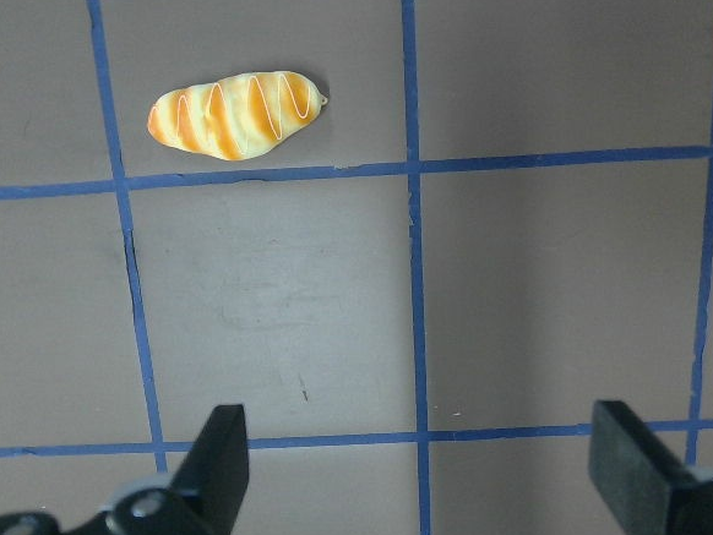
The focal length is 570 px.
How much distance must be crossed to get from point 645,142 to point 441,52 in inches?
6.94

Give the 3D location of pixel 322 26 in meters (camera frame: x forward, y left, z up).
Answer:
(0.443, 0.026, 0.185)

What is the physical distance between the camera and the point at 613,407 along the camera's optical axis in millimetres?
133

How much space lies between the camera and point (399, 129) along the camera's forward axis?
1.497 feet

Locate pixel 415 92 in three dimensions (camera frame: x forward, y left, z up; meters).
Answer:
(0.450, -0.047, 0.137)

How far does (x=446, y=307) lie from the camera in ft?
1.596

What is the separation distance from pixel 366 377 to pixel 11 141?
352mm

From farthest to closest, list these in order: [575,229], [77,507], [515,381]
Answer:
1. [77,507]
2. [515,381]
3. [575,229]

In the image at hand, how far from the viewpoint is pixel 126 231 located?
0.488 meters

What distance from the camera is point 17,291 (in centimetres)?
50.4

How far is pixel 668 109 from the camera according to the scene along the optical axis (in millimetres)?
440

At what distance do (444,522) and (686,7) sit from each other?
478mm

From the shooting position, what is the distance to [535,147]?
45.3cm

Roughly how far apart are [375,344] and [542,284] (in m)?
0.151

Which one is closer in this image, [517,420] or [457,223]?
[457,223]

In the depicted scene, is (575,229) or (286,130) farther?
(575,229)

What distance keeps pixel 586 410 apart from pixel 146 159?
43.2 centimetres

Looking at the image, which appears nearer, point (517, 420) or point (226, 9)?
point (226, 9)

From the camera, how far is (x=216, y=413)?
136mm

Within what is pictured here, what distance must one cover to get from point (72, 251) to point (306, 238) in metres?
0.199

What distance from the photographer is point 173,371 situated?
513 millimetres

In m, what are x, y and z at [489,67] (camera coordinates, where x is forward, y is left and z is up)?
(0.442, -0.103, 0.155)

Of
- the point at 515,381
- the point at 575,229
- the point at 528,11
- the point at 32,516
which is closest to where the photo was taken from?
the point at 32,516
